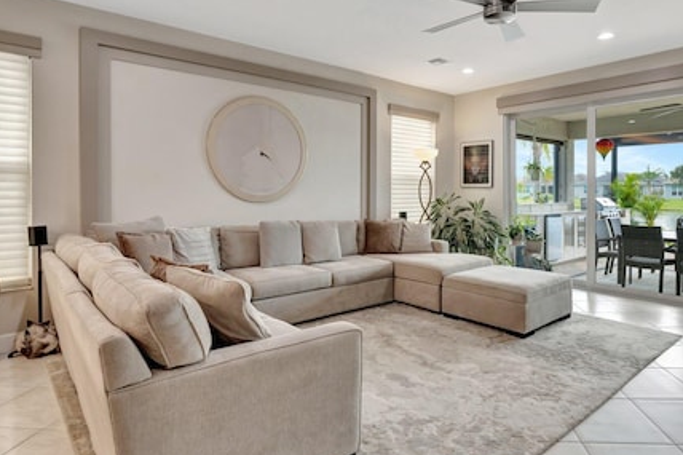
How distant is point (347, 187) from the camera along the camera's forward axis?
5.59 meters

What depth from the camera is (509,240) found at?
5.91 metres

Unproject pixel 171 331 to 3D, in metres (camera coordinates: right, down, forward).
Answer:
(-0.55, 0.34, 1.63)

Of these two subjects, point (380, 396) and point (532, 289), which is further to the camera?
point (532, 289)

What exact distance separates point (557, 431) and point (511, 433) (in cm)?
24

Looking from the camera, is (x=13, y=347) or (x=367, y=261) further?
(x=367, y=261)

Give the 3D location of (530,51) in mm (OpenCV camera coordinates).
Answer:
(1993, -1848, 4463)

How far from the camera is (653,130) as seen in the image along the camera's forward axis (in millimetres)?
4739

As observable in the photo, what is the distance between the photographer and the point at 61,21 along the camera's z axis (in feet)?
12.6

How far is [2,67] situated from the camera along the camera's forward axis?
145 inches

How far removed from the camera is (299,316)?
13.8ft

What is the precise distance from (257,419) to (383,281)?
121 inches

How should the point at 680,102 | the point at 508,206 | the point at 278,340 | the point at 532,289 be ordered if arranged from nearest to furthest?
the point at 278,340
the point at 532,289
the point at 680,102
the point at 508,206

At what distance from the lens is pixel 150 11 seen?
13.0 ft

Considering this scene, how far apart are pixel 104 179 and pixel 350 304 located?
2379 mm

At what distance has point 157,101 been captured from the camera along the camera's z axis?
430 cm

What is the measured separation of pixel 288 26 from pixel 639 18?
3.05m

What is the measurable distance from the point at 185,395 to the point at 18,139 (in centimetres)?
309

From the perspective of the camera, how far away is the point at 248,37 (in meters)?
4.48

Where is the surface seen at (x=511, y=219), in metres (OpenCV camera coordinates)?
(2.39, -0.11, 6.10)

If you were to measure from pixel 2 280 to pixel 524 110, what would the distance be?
560cm

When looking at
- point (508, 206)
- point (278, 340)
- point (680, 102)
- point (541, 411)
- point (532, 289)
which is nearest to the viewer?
point (278, 340)
